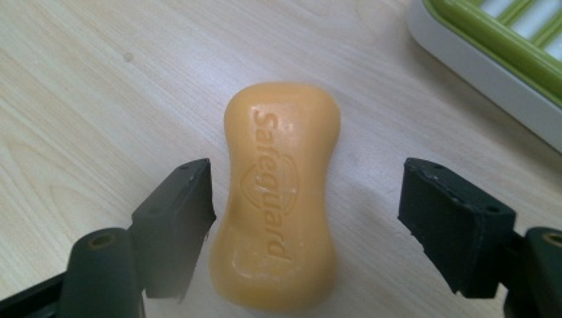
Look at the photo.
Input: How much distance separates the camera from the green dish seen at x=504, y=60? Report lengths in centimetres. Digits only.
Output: 10.8
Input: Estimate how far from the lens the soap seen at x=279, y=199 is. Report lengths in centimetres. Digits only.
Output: 10.6
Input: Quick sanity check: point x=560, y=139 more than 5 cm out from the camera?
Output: Yes
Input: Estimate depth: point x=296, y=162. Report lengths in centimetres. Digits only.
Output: 11.0
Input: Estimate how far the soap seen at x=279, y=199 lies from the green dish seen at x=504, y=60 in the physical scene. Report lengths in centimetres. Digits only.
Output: 10.0
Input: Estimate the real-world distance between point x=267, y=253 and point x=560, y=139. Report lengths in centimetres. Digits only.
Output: 12.3
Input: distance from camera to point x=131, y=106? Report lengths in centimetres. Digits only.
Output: 15.8
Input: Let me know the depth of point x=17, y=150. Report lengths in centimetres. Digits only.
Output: 16.1
